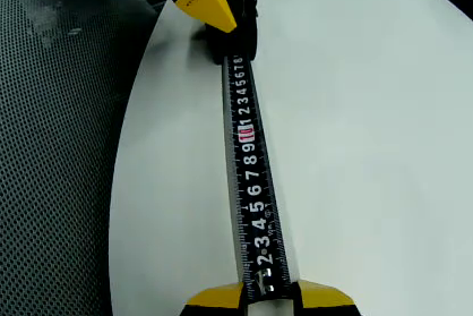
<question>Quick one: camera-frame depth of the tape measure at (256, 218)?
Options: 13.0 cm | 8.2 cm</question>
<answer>13.0 cm</answer>
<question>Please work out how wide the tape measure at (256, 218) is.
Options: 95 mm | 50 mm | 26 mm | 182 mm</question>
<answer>26 mm</answer>
